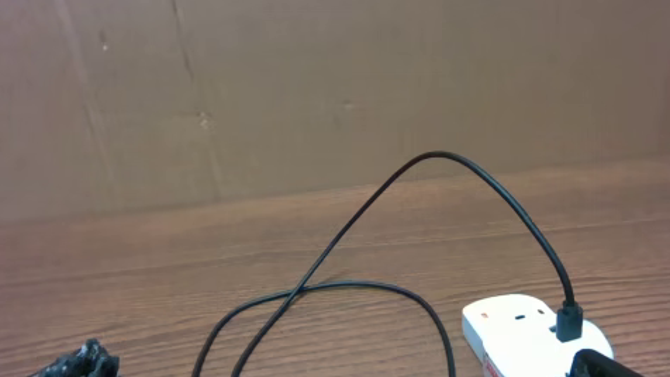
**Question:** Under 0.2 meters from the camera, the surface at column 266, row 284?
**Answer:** no

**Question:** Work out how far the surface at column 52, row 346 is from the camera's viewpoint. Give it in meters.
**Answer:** The surface at column 52, row 346 sits about 0.401 meters away.

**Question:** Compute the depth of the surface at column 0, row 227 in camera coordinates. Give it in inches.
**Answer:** The depth is 26.1 inches.

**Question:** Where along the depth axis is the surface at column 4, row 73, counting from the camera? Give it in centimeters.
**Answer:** 59.2 centimeters from the camera.

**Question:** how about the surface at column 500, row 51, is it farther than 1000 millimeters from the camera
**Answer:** no

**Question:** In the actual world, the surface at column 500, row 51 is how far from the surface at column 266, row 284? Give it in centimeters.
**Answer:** roughly 40.2 centimeters

